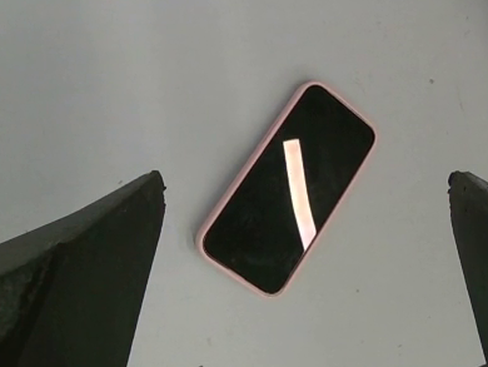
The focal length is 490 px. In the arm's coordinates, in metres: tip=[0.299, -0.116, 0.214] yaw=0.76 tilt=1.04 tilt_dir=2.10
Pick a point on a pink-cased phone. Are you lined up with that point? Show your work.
Pink-cased phone: pixel (302, 89)
Spot straight below the gripper: (202, 184)
Gap right in the image ≈ 0.074 m
Gap up in the image ≈ 0.070 m
Image right, in the arm's axes = (cos(yaw), sin(yaw)) = (cos(0.76), sin(0.76)) = (0.725, 0.689)
Image up, in the arm's axes = (-sin(yaw), cos(yaw)) = (-0.689, 0.725)
Move = gap right × image right + gap up × image up = 0.074 × (0.725, 0.689) + 0.070 × (-0.689, 0.725) = (0.005, 0.102) m
Goal = tip + move = (0.299, -0.116) + (0.005, 0.102) = (0.304, -0.014) m
Length of the move = √(0.005² + 0.102²) = 0.102 m
Lined up (within 0.02 m)? 0.102 ≥ 0.02, so no
